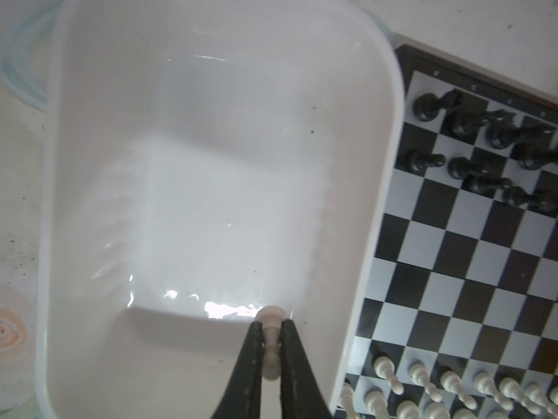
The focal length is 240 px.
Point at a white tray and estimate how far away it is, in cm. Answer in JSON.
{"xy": [224, 127], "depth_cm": 17.2}
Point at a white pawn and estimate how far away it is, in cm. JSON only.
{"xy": [419, 374], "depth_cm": 19.6}
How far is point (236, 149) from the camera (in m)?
0.175
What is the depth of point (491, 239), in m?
0.193
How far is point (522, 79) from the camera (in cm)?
19.4
